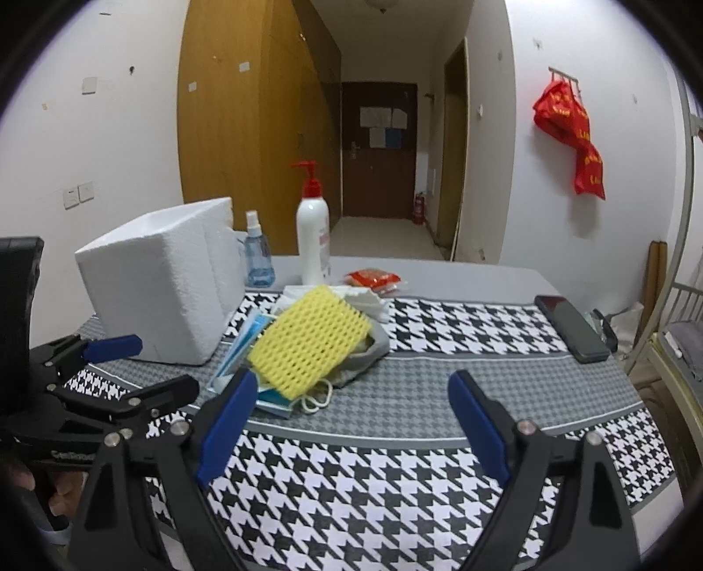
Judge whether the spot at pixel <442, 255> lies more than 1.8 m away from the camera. Yes
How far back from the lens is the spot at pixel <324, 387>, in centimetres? ~25.3 cm
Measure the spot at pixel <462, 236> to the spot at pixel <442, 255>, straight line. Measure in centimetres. ~69.1 cm
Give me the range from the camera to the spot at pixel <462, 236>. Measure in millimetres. ~1877 mm
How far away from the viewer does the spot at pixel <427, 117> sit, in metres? ~2.937 m
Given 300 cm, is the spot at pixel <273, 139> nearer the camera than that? Yes
